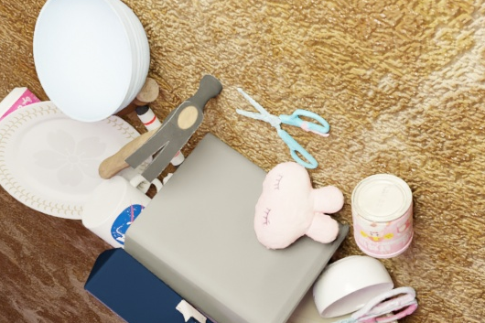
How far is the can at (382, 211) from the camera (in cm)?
94.3
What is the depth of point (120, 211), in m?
1.22
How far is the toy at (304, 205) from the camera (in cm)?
101.3
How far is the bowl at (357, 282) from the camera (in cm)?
109.8
